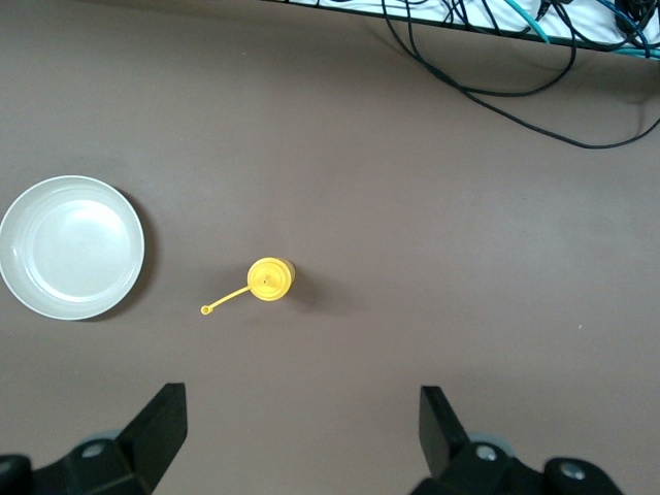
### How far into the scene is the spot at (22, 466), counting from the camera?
10.2 centimeters.

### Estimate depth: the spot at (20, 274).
54.9 centimeters.

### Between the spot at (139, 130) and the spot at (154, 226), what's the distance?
14.2 centimeters.

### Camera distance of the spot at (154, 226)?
57.4 centimeters.

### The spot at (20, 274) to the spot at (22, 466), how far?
57.2 centimeters.

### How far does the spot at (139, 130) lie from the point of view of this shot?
57.7 centimeters.

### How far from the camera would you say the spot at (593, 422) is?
58.9 centimeters.

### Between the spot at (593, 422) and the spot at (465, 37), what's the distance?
60.9 centimeters.

